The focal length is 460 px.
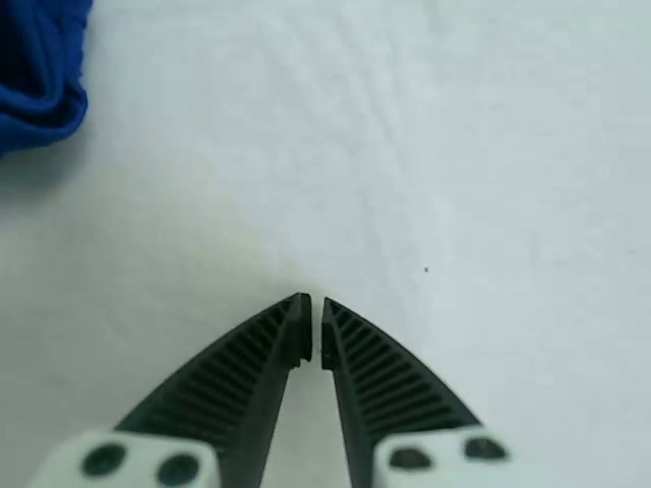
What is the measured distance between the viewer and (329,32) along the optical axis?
0.118 m

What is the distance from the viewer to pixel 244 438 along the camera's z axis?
8.3 centimetres

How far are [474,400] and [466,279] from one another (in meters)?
0.034

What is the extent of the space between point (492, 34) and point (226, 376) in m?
0.106

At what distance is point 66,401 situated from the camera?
0.418 feet

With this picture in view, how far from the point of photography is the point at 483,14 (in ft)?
0.389

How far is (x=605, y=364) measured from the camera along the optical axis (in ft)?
0.420

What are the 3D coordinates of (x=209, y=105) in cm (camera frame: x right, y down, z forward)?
(-3.3, -3.6, 12.0)

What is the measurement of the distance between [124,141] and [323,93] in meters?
0.054

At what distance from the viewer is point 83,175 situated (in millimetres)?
121

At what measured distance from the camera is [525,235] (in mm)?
124

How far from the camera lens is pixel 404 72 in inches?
4.71

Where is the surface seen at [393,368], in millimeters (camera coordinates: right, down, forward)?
(12, 27, 98)

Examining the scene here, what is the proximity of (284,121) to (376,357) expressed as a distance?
0.064 meters

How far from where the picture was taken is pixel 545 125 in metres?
0.121

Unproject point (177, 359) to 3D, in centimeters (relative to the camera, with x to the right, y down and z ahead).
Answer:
(-4.4, 3.2, 12.7)

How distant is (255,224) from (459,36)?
0.072 meters
